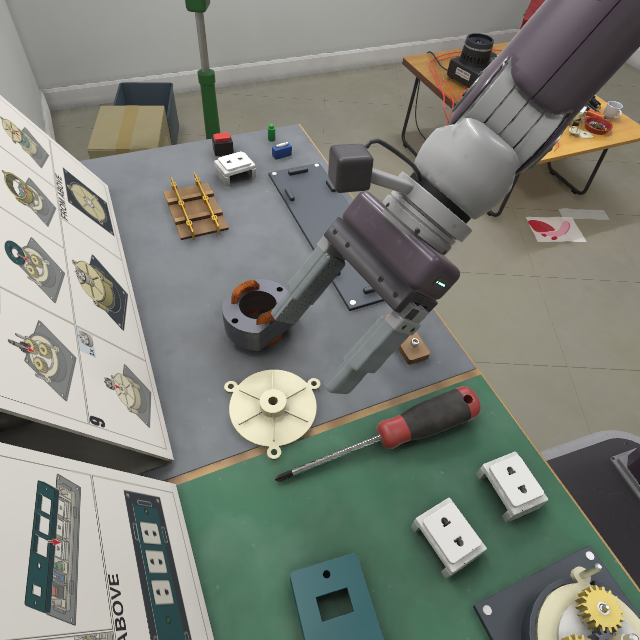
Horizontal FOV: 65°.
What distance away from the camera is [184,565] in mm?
381

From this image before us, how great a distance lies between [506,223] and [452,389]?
1714 mm

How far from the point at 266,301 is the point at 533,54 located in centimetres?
33.1

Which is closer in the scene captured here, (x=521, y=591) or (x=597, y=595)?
(x=597, y=595)

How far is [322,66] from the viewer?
9.056ft

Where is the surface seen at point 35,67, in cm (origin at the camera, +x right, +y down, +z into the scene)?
(-126.2, -112.0, 224.2)

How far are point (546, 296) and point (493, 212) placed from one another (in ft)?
1.473

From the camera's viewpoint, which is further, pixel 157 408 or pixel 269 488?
pixel 157 408

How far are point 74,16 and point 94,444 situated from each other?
2.371 meters

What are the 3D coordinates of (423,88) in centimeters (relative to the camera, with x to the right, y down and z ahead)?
(56.2, -125.6, 274.2)

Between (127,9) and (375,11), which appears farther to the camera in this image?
(375,11)

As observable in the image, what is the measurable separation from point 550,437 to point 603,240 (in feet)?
3.234

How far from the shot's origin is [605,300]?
1801 millimetres

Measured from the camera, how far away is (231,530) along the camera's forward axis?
1.365 feet

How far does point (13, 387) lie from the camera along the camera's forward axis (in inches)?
13.02

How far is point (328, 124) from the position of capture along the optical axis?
96.49 inches

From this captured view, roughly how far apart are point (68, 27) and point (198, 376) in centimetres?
233.9

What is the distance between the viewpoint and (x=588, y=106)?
6.461 ft

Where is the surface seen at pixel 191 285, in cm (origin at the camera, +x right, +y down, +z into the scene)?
(-14.9, -4.0, 58.6)

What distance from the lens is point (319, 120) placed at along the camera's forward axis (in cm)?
247.0

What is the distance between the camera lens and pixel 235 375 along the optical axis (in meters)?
0.511

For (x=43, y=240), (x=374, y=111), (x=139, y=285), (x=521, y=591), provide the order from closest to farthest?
1. (x=521, y=591)
2. (x=43, y=240)
3. (x=139, y=285)
4. (x=374, y=111)

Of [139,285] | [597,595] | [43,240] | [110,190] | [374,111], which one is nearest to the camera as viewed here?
[597,595]
